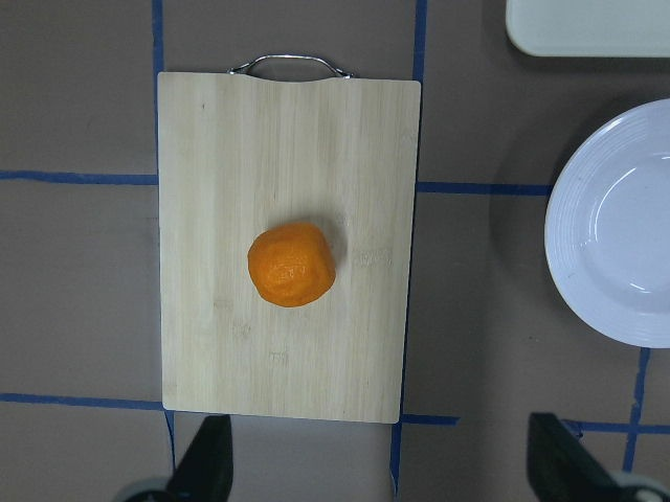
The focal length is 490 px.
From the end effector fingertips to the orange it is 25 centimetres.
